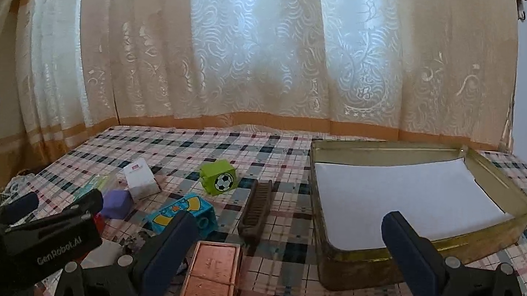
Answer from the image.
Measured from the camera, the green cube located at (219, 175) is 27.5cm away.
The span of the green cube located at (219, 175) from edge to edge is 4.7cm.
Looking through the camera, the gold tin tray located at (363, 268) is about 14.3cm away.
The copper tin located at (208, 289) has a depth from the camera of 14.1cm.
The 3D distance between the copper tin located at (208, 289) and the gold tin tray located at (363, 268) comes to 11.8cm.
